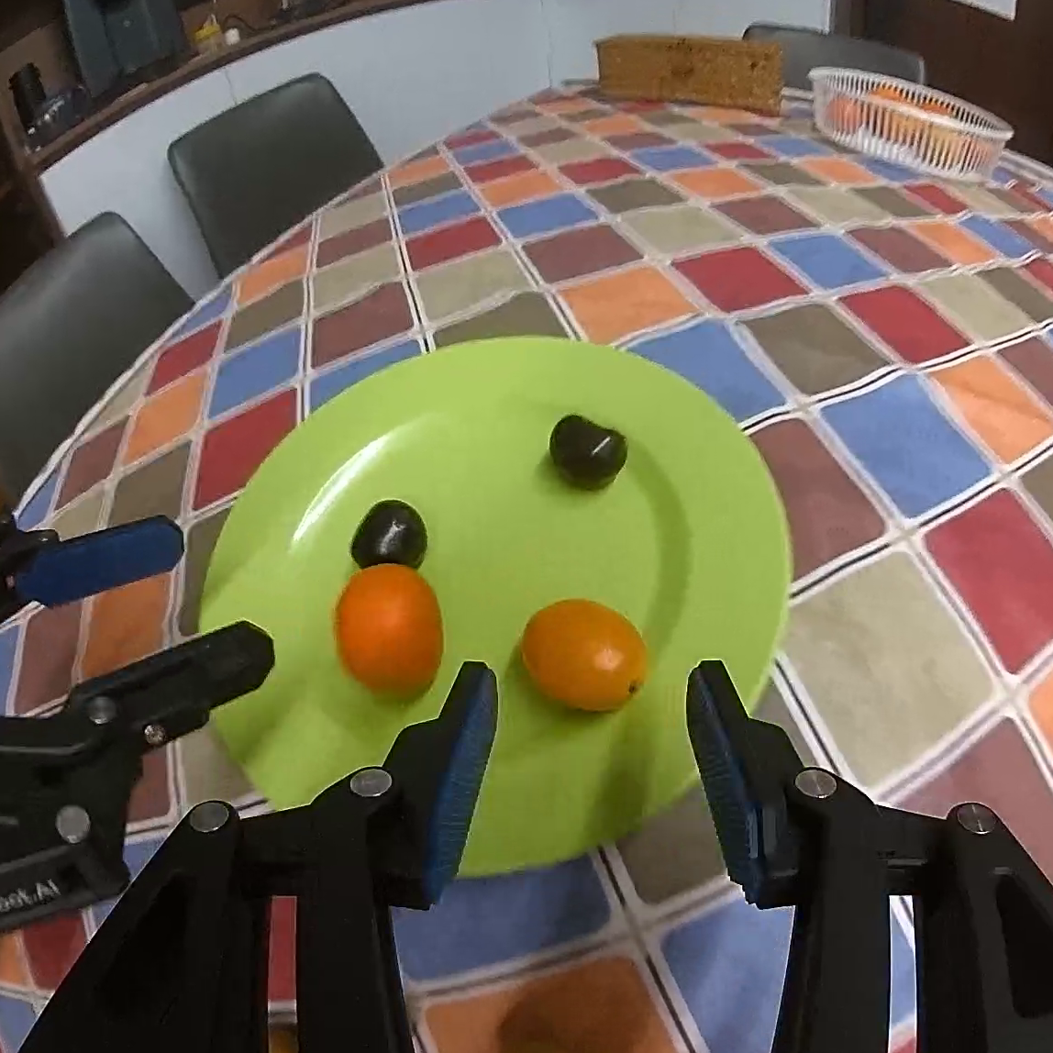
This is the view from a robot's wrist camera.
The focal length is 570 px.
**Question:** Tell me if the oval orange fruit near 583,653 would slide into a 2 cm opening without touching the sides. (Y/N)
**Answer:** N

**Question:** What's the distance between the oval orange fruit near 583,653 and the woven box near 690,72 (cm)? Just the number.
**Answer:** 76.5

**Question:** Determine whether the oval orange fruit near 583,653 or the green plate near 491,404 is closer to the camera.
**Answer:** oval orange fruit

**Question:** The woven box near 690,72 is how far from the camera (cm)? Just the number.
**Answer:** 56.3

